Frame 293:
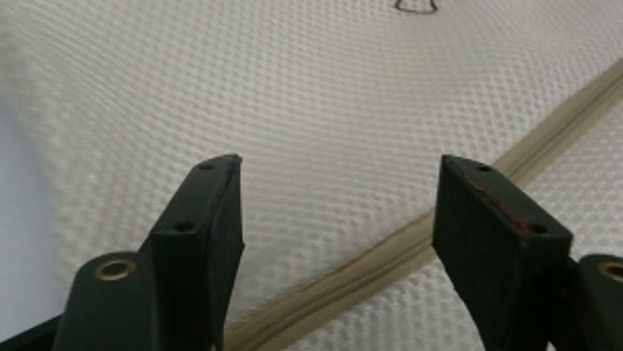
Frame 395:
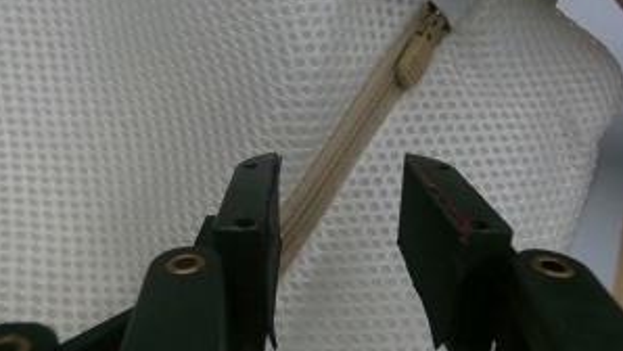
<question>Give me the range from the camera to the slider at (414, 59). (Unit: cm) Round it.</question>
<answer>15 centimetres</answer>
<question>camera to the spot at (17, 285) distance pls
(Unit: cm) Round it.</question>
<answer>14 centimetres</answer>
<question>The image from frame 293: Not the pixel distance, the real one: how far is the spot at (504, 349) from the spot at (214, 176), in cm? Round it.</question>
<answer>6 centimetres</answer>
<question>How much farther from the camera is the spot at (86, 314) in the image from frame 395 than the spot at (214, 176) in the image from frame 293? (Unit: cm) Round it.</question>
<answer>5 centimetres</answer>
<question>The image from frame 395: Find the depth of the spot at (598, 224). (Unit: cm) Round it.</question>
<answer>23 centimetres</answer>
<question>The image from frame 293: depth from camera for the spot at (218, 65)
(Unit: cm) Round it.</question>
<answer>18 centimetres</answer>
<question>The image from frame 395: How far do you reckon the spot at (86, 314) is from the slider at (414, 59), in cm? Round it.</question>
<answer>13 centimetres</answer>
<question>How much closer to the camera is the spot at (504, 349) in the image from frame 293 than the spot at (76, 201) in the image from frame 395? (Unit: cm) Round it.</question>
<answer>8 centimetres</answer>
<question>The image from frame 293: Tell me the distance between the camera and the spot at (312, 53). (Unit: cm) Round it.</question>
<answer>19 centimetres</answer>
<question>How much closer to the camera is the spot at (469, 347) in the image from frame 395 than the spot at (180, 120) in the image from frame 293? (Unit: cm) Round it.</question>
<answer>9 centimetres</answer>
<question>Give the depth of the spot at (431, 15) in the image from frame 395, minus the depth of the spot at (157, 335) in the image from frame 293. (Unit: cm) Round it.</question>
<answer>9 centimetres</answer>
